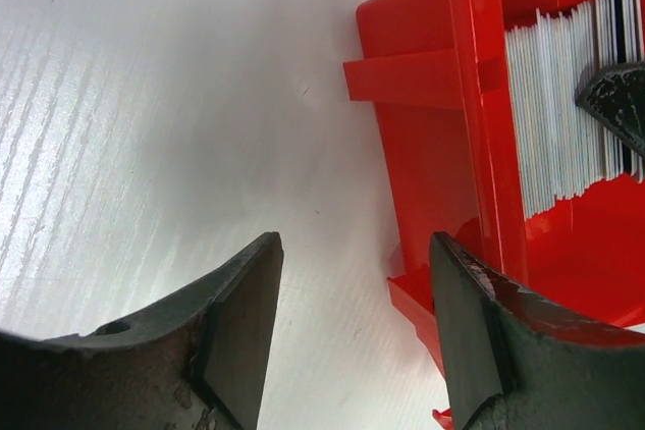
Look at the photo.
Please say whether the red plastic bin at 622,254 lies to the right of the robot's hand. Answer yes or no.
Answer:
Yes.
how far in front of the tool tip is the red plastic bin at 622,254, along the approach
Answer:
1.0 in along the approach axis.
